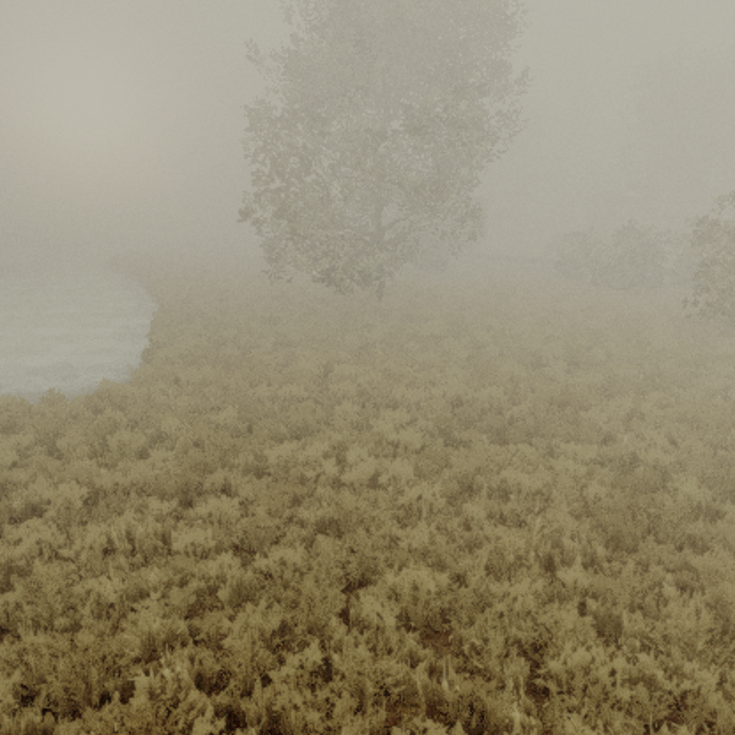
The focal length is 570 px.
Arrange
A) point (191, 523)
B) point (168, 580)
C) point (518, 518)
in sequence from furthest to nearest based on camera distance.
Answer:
point (518, 518) → point (191, 523) → point (168, 580)

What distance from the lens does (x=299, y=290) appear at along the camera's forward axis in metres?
29.4

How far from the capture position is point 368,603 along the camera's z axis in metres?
6.16

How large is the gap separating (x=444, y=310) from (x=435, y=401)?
38.7 ft

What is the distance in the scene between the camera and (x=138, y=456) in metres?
10.2

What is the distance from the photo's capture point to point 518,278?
3317 cm

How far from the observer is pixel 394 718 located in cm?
520

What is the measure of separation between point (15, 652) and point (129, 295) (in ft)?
94.6

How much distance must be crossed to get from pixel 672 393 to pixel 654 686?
29.9ft

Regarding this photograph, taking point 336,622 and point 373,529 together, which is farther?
point 373,529

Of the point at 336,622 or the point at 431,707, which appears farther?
the point at 336,622

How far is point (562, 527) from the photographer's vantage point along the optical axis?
753 centimetres

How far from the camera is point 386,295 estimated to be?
1017 inches

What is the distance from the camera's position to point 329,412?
452 inches

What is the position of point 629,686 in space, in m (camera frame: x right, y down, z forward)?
(2.43, 2.94, 5.51)

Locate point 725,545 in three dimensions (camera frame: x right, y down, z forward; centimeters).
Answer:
(448, 220, 737)

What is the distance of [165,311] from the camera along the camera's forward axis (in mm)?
22332

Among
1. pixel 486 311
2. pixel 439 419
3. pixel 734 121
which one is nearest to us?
pixel 439 419

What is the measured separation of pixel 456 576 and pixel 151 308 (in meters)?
23.8

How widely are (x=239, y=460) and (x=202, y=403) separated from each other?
320 centimetres

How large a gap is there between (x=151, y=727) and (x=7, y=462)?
253 inches

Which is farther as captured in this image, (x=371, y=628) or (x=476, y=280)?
(x=476, y=280)
